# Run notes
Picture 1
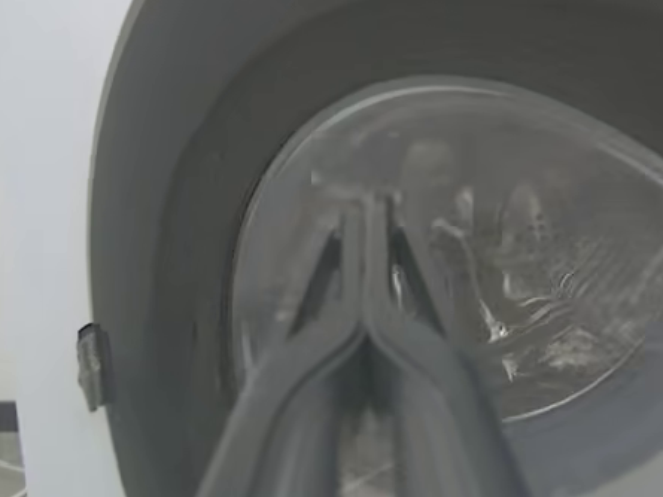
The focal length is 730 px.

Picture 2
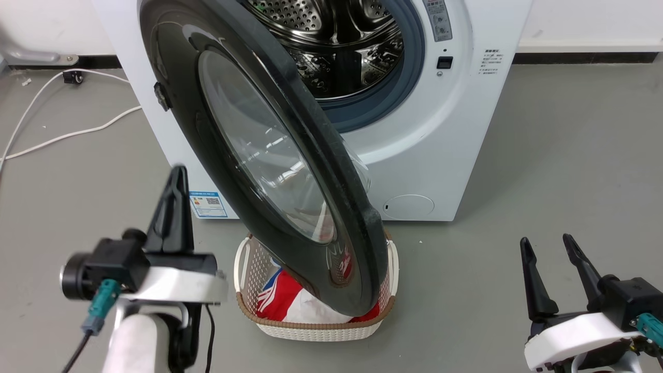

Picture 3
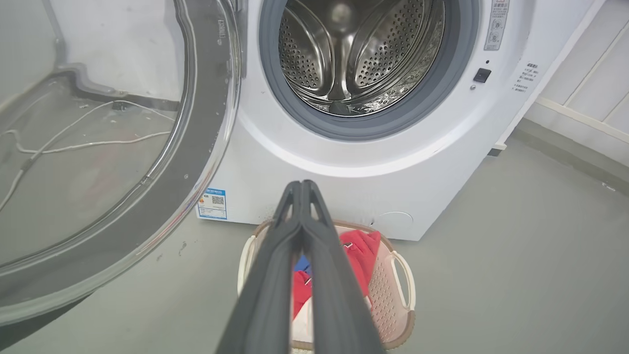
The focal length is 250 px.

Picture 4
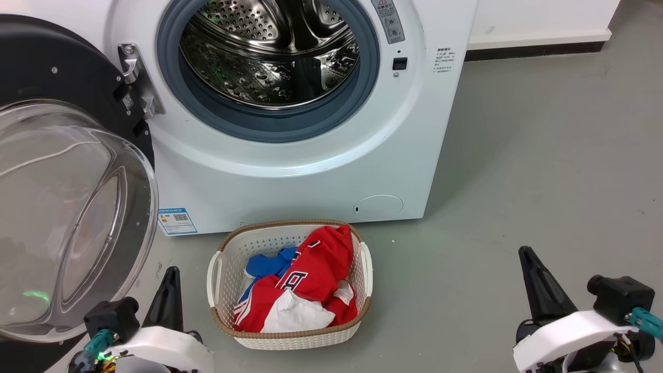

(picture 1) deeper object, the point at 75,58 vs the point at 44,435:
The point at 44,435.
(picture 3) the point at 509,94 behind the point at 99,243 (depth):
17.3 cm.
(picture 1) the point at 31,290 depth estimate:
45.4 cm.
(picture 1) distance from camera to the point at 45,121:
41.9 cm.
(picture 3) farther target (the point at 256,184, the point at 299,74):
The point at 299,74.
